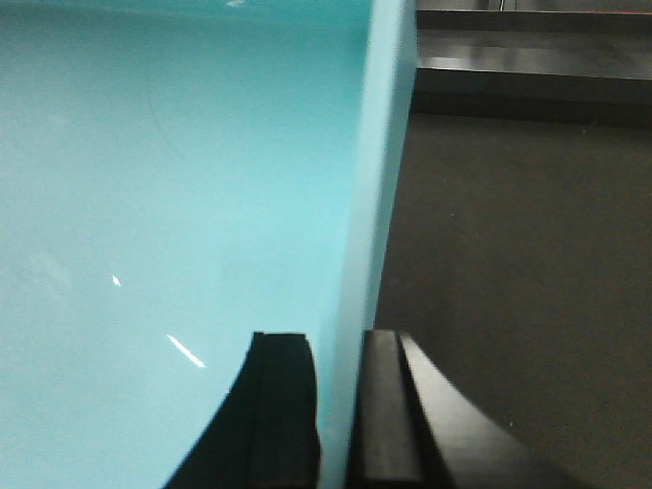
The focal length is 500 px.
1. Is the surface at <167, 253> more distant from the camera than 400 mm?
Nope
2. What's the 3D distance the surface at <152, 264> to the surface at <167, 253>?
About 7 mm
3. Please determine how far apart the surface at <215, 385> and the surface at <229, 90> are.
About 119 mm
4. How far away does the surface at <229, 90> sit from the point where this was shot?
About 211 mm
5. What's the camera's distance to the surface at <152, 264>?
About 206 mm
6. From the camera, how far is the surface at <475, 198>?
About 692 mm
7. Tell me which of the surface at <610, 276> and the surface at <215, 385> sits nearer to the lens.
The surface at <215, 385>
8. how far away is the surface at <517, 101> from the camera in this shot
About 739 mm
